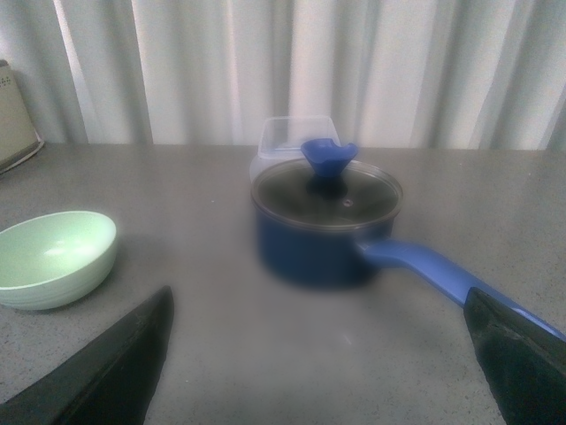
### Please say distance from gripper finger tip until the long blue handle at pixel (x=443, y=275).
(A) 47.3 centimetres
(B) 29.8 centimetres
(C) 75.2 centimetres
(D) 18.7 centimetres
(D)

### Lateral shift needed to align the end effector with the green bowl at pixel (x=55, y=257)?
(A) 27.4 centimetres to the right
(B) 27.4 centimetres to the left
(B)

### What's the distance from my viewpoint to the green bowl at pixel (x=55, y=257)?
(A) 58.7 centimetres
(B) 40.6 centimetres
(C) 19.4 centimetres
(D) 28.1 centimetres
(B)

